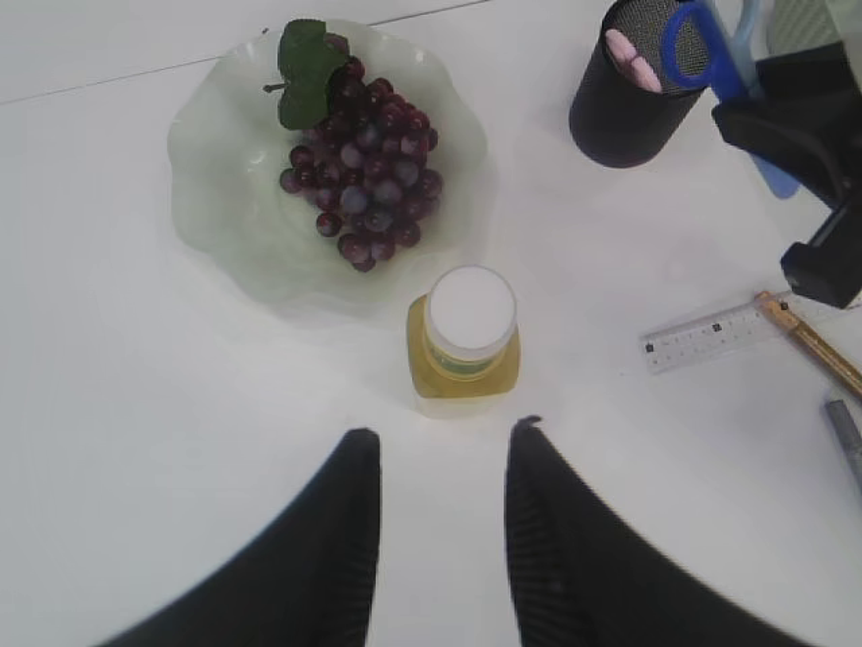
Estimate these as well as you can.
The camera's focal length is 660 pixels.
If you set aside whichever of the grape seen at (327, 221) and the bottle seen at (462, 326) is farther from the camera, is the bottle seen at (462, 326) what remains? yes
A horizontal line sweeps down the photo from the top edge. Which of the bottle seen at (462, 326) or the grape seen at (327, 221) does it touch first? the grape
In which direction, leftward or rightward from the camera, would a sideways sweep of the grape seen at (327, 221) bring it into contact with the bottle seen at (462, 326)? rightward
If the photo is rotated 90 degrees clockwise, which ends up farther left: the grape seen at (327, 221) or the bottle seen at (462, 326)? the bottle
